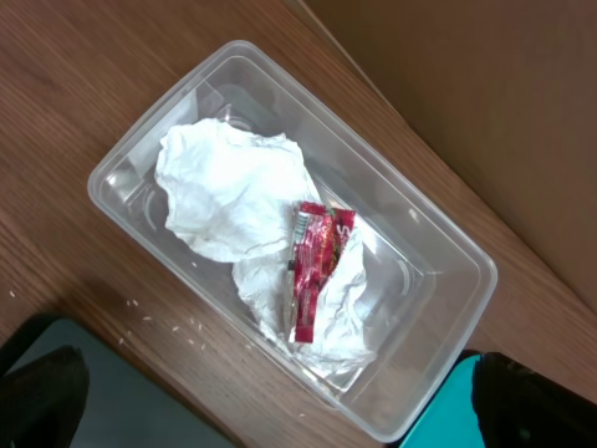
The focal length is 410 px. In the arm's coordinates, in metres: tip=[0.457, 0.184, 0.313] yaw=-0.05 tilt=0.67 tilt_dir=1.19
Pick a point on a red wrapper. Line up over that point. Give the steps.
Red wrapper: pixel (323, 224)
Going straight down, the gripper lands at: (201, 311)
Offset right in the picture ≈ 0.112 m
Offset up in the picture ≈ 0.086 m
Picture right, in the arm's axes = (cos(yaw), sin(yaw)) = (cos(-0.05), sin(-0.05)) = (0.999, -0.050)
Picture up, in the arm's axes = (-sin(yaw), cos(yaw)) = (0.050, 0.999)
Move = offset right * picture right + offset up * picture up = 0.112 * (0.999, -0.050) + 0.086 * (0.050, 0.999) = (0.116, 0.080) m
Goal = tip + move = (0.457, 0.184) + (0.116, 0.080) = (0.573, 0.264) m
Length of the move = sqrt(0.116^2 + 0.080^2) = 0.141 m
Lined up before the move (within 0.02 m)? 0.141 >= 0.02, so no
